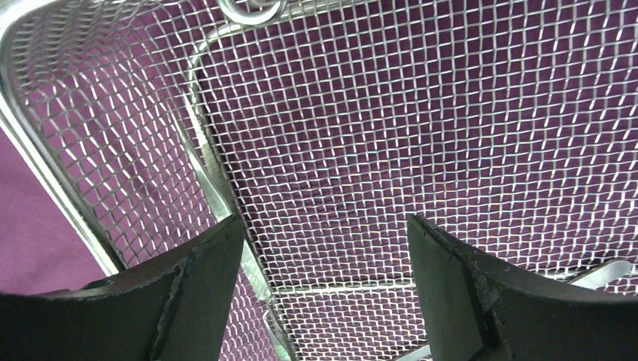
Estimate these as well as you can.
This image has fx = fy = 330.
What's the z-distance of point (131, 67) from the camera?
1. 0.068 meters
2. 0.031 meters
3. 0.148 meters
3. 0.148 meters
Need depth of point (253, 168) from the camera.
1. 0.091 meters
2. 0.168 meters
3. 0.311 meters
2. 0.168 meters
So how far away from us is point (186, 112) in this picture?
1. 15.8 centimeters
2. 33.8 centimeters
1. 15.8 centimeters
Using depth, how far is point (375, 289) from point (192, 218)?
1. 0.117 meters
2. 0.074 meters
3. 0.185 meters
1. 0.117 meters
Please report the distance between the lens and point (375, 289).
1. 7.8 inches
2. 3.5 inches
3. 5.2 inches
1. 7.8 inches
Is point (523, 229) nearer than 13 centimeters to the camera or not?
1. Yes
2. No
2. No
